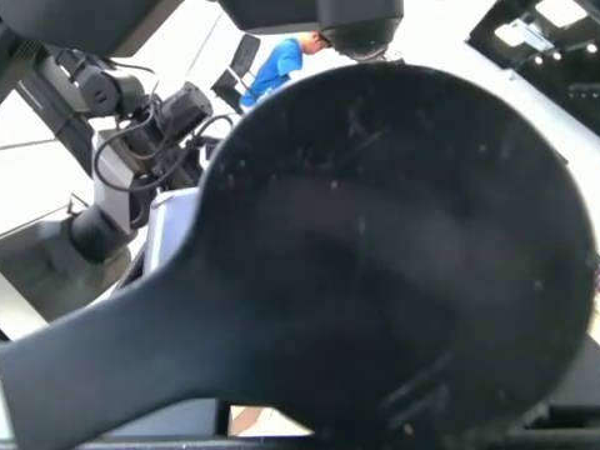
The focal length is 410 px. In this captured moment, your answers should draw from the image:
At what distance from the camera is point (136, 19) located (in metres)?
0.149

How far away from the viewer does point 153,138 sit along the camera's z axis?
0.472 metres

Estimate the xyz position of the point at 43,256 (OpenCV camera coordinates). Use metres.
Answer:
(-0.320, 0.040, 0.484)

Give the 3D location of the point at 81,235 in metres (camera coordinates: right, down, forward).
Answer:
(-0.280, 0.013, 0.502)

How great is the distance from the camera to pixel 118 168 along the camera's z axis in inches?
18.20

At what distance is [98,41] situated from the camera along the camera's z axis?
0.155 metres

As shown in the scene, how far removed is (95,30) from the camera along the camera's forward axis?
0.498 ft

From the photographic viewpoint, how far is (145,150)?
472 millimetres

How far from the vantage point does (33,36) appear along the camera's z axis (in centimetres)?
15.4

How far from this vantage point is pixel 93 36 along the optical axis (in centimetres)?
15.3

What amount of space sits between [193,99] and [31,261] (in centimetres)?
27.7

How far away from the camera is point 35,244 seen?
1.579ft

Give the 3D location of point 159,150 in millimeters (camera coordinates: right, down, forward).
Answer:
(-168, -89, 475)

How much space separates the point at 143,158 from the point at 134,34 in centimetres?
33.8
